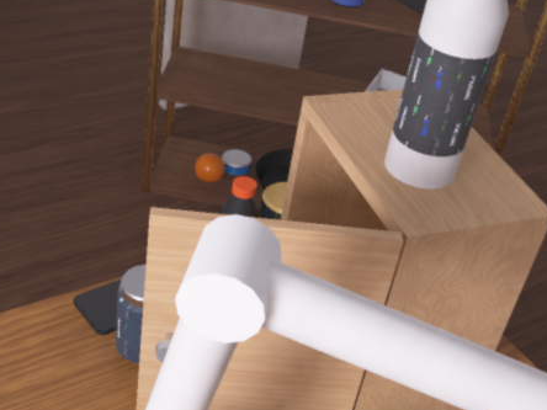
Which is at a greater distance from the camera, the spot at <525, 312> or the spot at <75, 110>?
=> spot at <75, 110>
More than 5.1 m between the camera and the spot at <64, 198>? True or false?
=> false
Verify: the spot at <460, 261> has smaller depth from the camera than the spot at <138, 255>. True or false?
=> true
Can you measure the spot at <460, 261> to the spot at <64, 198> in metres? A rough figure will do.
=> 1.6
